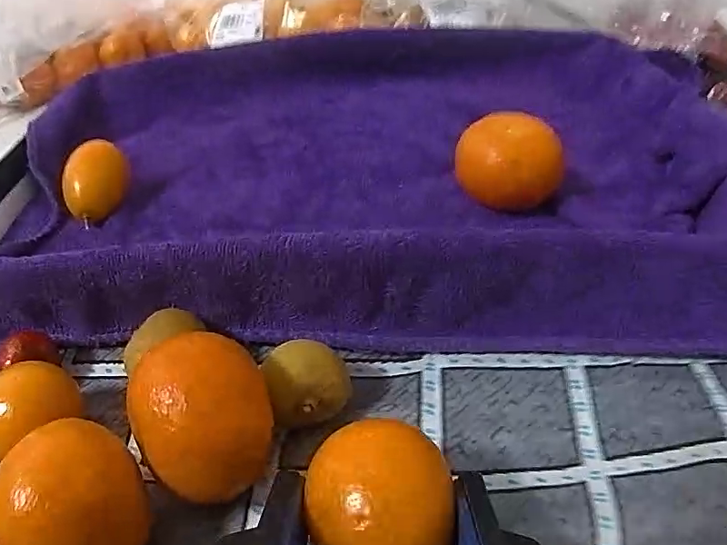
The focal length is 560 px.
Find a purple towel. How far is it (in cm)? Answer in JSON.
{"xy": [369, 238], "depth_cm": 14.5}
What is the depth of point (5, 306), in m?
0.163
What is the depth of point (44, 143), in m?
0.243
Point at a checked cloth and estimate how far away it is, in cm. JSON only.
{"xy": [687, 456], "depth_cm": 13.0}
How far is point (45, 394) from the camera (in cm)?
13.4
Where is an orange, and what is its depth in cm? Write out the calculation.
Pixel: (380, 503)
Endpoints: (304, 505), (453, 505)
Apparent size = 453 − 304 = 149 px
Real size ≈ 2.9 cm
Distance from the camera = focal length × real size ÷ apparent size = 560 × 2.9 ÷ 149 = 10.9 cm
